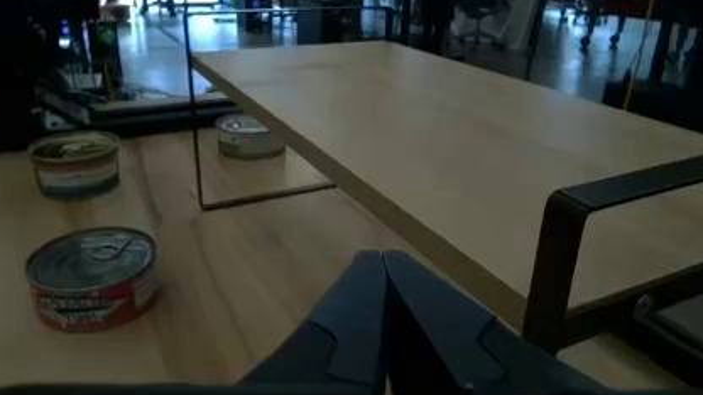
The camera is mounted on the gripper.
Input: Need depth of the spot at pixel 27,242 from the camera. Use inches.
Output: The depth is 17.6in.
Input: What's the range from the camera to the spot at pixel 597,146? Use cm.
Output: 27.4cm.
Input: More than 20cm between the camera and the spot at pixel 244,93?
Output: yes
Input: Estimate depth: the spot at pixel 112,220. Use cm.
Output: Somewhere near 48.8cm.
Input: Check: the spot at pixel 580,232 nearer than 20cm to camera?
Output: yes
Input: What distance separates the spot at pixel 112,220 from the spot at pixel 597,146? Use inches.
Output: Estimated: 15.9in.
